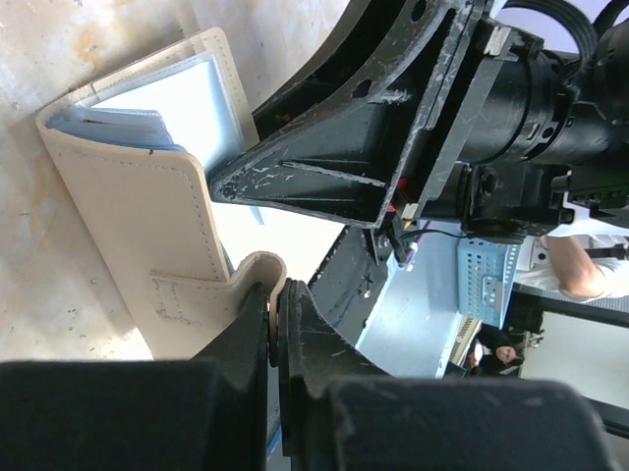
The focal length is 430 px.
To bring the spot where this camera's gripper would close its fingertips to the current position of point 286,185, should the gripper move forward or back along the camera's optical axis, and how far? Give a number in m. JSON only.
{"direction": "forward", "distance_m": 0.038}

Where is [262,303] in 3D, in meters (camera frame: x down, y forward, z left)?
(0.020, 0.122, 0.015)

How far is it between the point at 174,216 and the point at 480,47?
0.122 metres

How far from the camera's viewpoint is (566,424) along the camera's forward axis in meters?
0.033

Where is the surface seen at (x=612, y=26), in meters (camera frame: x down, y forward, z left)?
(-0.090, 0.191, -0.127)

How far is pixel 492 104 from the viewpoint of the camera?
18.7 cm

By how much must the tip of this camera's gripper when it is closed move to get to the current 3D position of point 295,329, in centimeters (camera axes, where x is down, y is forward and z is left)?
(0.3, -4.6, -0.7)

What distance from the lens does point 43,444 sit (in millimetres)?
29

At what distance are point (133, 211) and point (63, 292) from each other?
52 millimetres

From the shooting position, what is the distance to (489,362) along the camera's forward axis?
4.188 m

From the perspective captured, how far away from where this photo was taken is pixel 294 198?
0.193 meters

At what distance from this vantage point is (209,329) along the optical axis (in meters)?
0.148

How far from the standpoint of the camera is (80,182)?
13.6 centimetres

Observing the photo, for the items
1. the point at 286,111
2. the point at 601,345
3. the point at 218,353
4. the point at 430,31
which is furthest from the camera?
the point at 601,345

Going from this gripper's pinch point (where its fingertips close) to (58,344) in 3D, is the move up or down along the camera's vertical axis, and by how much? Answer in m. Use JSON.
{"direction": "down", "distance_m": 0.023}

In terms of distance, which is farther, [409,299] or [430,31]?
[409,299]

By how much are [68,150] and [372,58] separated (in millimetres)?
115

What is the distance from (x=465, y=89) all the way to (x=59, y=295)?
173 mm

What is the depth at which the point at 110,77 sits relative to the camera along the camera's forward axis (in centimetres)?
15.4

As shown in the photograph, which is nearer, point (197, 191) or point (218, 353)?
point (218, 353)

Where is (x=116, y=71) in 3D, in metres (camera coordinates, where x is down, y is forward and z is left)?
(-0.063, 0.157, 0.076)

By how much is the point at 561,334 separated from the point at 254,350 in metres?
5.346

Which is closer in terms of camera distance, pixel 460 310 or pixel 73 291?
pixel 73 291

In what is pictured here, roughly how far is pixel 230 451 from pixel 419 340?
0.646 metres

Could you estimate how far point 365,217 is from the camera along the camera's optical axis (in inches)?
7.97

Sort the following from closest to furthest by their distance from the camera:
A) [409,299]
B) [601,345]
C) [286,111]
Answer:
[286,111], [409,299], [601,345]

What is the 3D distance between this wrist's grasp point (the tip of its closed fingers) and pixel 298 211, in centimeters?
5.6
